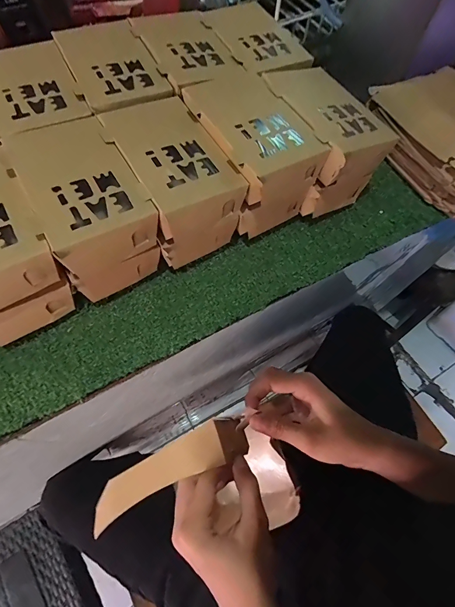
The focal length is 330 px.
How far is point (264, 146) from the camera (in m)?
0.339
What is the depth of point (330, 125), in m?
0.357
